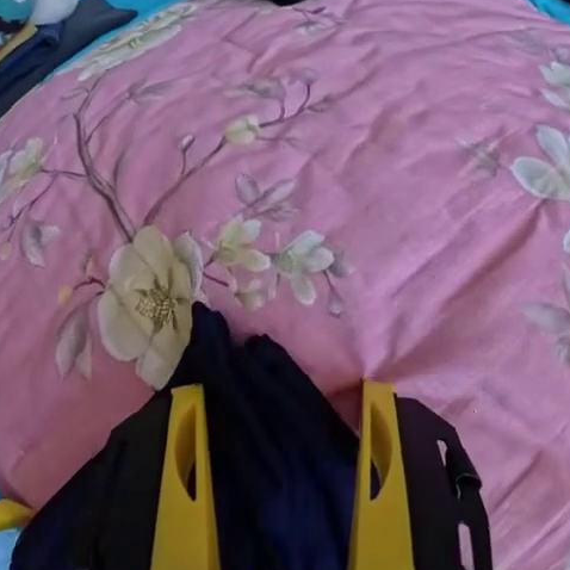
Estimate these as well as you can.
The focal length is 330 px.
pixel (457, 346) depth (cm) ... 16.9
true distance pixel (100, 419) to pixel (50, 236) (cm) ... 15.8
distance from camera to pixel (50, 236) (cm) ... 23.9
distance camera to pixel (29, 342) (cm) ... 20.9
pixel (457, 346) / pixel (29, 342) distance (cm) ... 29.1
